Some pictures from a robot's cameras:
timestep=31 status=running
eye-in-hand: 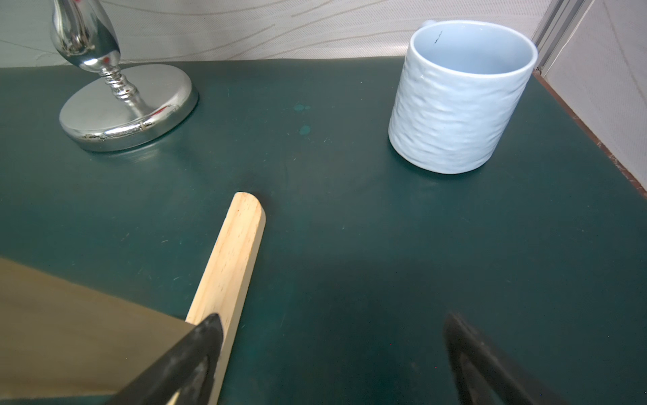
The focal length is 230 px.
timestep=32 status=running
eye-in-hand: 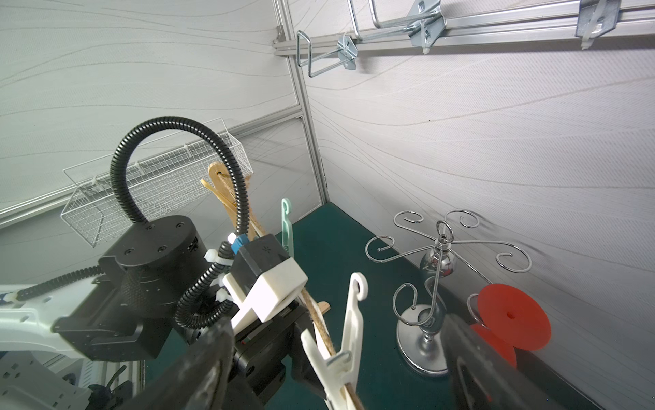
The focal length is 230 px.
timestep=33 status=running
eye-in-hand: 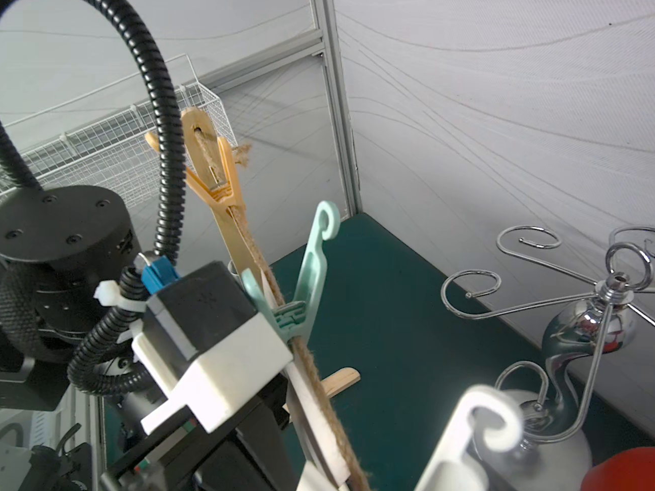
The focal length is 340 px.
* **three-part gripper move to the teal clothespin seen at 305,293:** left 3 mm, up 22 mm and forward 66 mm
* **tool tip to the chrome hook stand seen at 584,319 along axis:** 189 mm
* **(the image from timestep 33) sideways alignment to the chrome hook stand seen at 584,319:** right 233 mm
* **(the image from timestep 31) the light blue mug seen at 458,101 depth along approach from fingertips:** 126 mm
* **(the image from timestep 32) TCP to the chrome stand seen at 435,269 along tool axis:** 240 mm
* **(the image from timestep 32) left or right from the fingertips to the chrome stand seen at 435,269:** right
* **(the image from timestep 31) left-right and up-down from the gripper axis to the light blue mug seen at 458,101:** right 96 mm and up 71 mm
